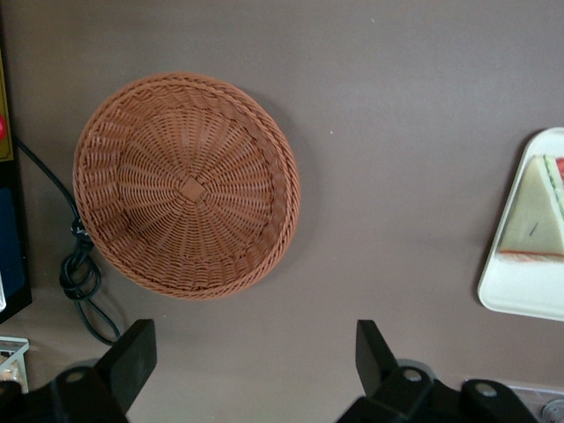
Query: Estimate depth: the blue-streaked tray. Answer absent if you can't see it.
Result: absent
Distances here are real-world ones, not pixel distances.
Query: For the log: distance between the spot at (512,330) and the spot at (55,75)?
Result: 75.5 cm.
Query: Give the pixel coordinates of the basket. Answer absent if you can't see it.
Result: (185,185)
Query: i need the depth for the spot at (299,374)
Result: 56.8 cm.
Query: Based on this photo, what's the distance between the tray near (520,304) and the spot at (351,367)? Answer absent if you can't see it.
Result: 27.4 cm.
